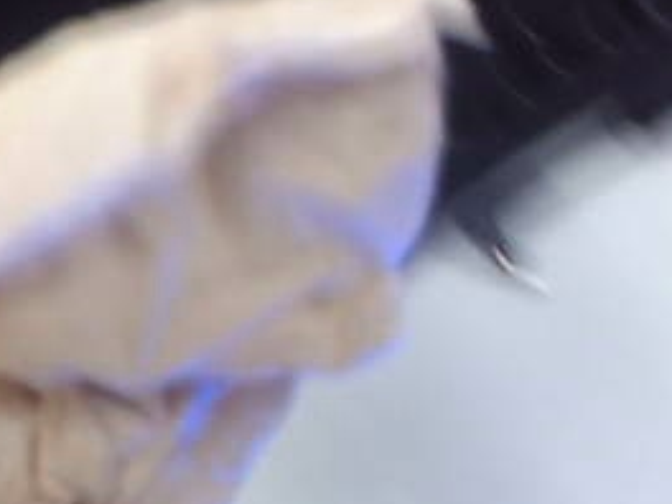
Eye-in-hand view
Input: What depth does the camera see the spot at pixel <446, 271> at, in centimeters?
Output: Looks like 43.1 cm.
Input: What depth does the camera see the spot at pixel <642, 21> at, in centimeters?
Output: Looks like 43.8 cm.
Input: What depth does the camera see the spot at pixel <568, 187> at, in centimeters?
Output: Looks like 44.0 cm.
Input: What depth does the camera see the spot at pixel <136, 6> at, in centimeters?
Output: Looks like 44.2 cm.
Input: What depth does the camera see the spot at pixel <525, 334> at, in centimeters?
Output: Looks like 41.9 cm.
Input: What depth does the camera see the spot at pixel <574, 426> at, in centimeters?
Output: Looks like 40.6 cm.
